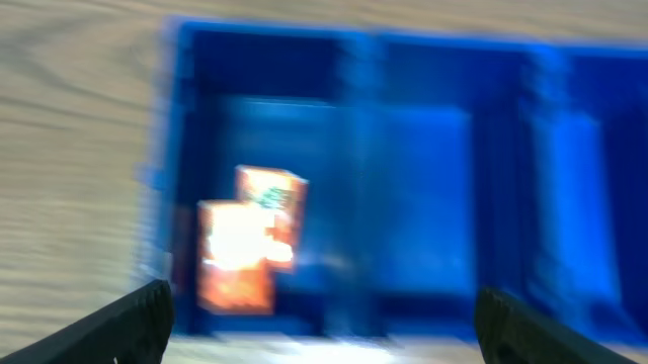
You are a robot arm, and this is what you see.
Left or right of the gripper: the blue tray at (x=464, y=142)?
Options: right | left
right
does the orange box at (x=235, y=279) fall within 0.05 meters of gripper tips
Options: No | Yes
No
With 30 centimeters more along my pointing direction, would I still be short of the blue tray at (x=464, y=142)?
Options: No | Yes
No
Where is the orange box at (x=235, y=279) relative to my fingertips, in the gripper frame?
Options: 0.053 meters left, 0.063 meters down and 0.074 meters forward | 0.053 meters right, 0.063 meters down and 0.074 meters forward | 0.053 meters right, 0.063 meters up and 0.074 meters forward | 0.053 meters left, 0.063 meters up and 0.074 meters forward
0.053 meters left, 0.063 meters down and 0.074 meters forward
